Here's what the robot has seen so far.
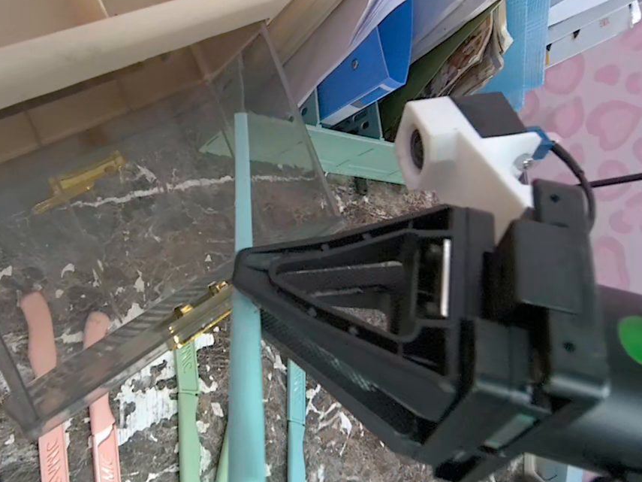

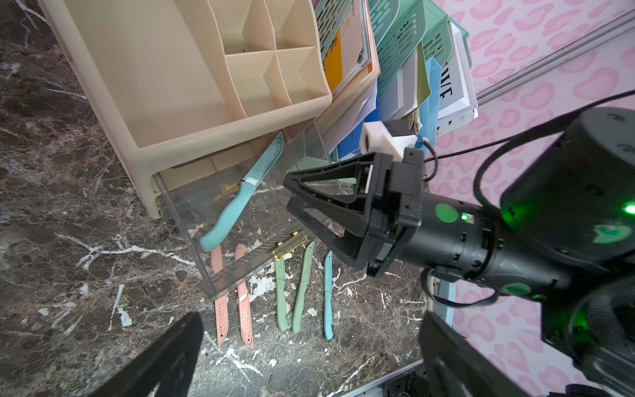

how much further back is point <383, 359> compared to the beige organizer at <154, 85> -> ~35.6 cm
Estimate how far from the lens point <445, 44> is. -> ~44.7 cm
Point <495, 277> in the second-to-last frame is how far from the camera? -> ~16.3 cm
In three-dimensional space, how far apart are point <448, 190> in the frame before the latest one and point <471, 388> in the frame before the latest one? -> ~9.3 cm
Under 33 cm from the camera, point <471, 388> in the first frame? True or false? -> True
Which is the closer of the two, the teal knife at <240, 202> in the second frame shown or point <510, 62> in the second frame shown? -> The teal knife at <240, 202> in the second frame shown
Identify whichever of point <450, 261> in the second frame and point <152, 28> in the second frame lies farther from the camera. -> Point <152, 28> in the second frame
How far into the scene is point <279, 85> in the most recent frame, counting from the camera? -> ~23.3 cm
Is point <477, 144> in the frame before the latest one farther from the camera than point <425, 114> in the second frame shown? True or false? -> False
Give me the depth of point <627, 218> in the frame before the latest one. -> ~84.3 cm
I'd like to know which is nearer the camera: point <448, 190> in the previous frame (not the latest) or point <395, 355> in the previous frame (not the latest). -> Point <395, 355> in the previous frame (not the latest)
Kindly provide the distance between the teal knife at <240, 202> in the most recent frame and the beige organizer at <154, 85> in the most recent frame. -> ~12.7 cm
